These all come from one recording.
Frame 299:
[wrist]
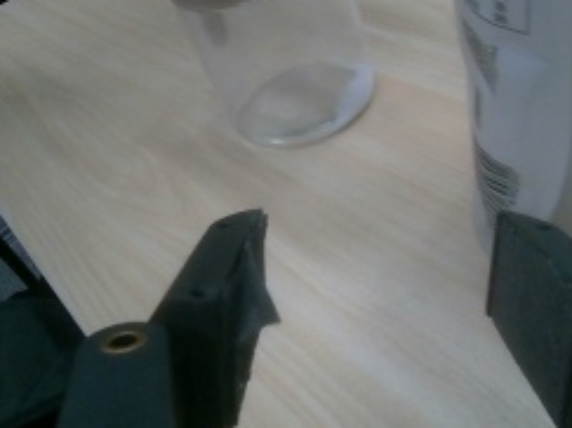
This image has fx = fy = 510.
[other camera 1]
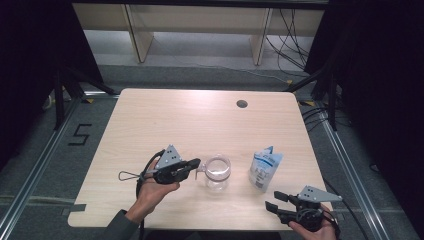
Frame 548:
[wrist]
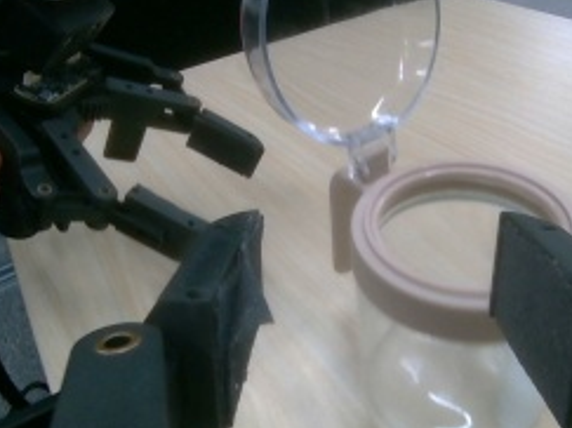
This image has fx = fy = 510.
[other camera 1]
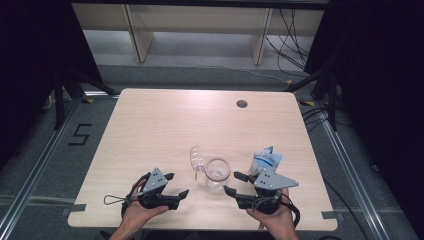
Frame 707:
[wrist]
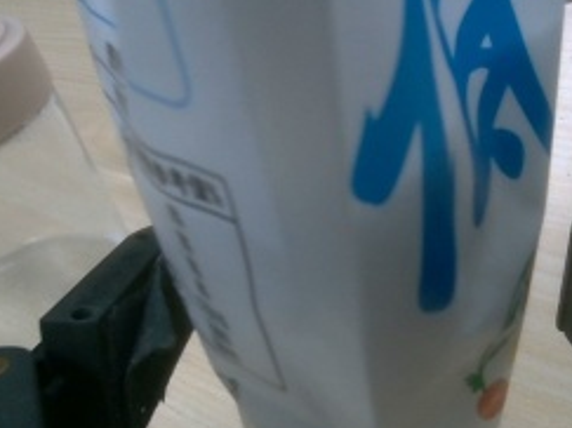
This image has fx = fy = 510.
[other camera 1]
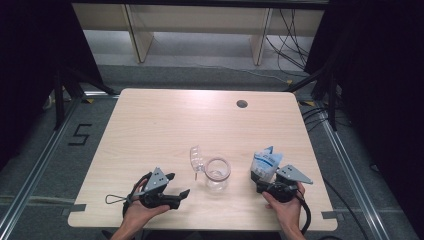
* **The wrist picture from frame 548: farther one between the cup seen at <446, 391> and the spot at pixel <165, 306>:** The cup seen at <446, 391>.
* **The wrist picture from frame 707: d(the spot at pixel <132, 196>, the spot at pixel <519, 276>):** 203 millimeters.
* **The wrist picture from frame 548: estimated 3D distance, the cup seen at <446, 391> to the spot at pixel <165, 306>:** 135 millimeters.
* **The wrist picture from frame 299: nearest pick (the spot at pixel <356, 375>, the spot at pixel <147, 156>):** The spot at pixel <356, 375>.
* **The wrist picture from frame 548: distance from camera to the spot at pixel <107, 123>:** 473 millimeters.
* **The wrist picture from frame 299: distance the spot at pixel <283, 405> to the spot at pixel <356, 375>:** 26 millimeters.
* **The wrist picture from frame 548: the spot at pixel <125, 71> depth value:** 281 millimeters.
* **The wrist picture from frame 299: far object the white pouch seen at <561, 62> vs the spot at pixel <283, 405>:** The spot at pixel <283, 405>.
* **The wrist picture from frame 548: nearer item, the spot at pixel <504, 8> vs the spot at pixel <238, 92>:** The spot at pixel <238, 92>.
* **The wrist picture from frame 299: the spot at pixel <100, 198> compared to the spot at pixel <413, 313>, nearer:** The spot at pixel <413, 313>.
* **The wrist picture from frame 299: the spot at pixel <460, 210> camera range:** 197 millimeters.
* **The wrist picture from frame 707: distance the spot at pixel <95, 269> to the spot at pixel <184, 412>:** 88 millimeters.
